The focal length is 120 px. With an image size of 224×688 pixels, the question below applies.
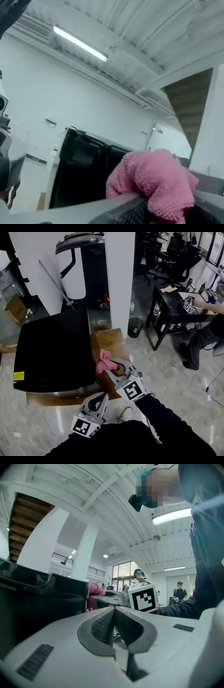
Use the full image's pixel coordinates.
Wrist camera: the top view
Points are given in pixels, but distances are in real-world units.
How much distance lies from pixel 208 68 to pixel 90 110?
9.920ft

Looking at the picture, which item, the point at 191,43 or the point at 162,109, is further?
the point at 162,109

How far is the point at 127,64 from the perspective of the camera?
2.830 m

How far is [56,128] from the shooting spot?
3.335 metres

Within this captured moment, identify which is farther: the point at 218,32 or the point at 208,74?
the point at 208,74

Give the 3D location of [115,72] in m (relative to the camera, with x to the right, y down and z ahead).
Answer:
(0.062, -1.089, 3.441)

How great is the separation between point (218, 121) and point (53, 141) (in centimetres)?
363.6

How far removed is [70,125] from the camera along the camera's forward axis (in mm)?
3431

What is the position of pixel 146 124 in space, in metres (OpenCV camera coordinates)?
(1.127, 0.403, 3.918)

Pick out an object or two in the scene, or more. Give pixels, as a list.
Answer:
- pink microfibre cloth (153, 182)

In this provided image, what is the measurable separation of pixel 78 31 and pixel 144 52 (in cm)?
147.7

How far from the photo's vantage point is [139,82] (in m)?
3.109

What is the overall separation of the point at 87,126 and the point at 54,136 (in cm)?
89.6

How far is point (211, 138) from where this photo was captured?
0.997 metres

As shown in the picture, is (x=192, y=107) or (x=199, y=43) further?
(x=192, y=107)

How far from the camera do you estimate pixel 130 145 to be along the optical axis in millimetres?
3733

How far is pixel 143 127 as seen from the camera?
153.01 inches

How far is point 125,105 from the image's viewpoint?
12.584ft
